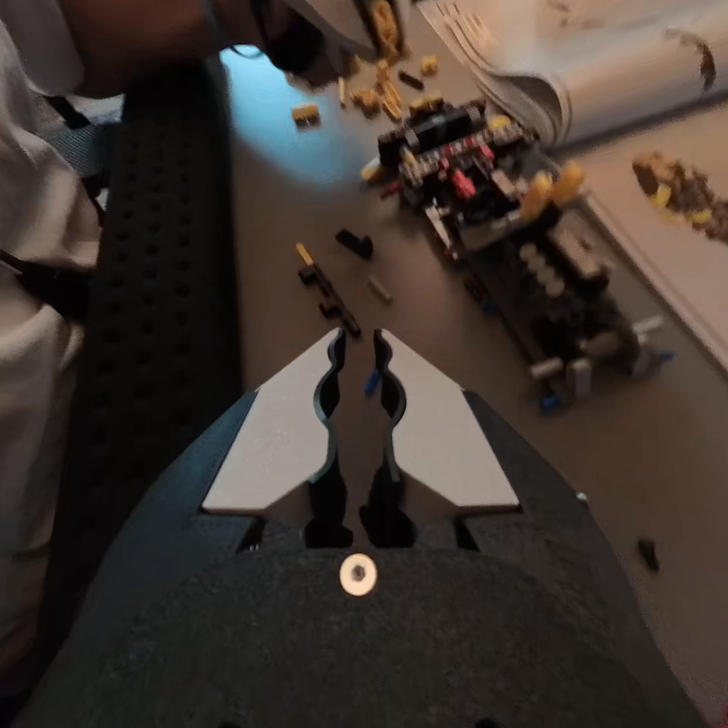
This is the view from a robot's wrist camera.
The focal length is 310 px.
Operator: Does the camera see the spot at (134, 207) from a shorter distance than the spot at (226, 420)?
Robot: No.
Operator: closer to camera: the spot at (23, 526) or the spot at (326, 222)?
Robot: The spot at (23, 526).
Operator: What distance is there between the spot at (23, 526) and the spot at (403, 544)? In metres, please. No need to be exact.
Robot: 0.20 metres.
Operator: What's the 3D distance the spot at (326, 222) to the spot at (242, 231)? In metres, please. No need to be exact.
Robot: 0.07 metres.
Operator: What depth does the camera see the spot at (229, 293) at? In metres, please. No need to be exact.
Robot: 0.21 metres.
